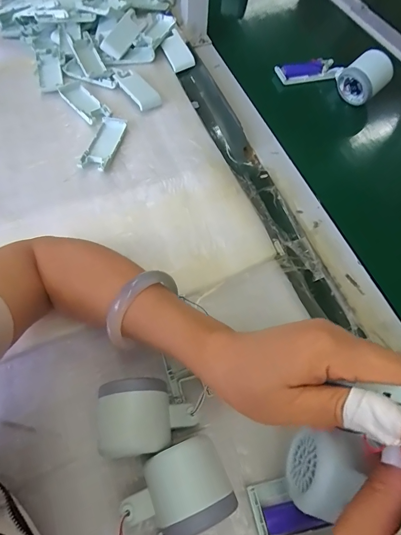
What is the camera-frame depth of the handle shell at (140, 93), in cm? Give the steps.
Edges: (118, 69), (154, 108)
Actual size across the line of sight ≈ 8.4 cm
Size in pixels = sqrt((154 - 118)^2 + (108 - 69)^2) = 53 px
Focal length ≈ 340 px
Distance from the camera = focal length * actual size / size in pixels = 340 * 8.4 / 53 = 53.9 cm
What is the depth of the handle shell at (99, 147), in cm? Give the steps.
Edges: (112, 117), (83, 167)
Actual size across the line of sight ≈ 8.3 cm
Size in pixels = sqrt((112 - 83)^2 + (167 - 117)^2) = 58 px
Distance from the camera = focal length * actual size / size in pixels = 340 * 8.3 / 58 = 48.7 cm
